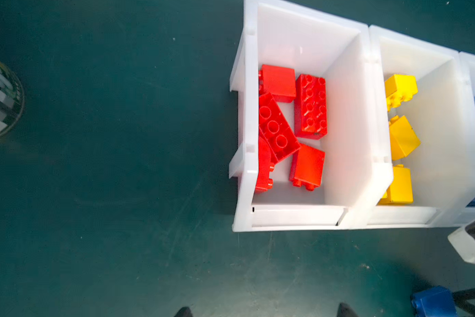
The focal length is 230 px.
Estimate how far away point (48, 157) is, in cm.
19.2
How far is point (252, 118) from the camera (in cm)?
16.8
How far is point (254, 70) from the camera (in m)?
0.174
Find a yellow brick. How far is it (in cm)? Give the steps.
Location: (405, 141)
Edges: (403, 116), (407, 155)
Span in the image = √((407 - 403)² + (155 - 116)²) = 39 px
True span ≈ 4.5 cm
Depth = focal length · true span / span in the image = 230 · 4.5 / 39 = 26.5 cm
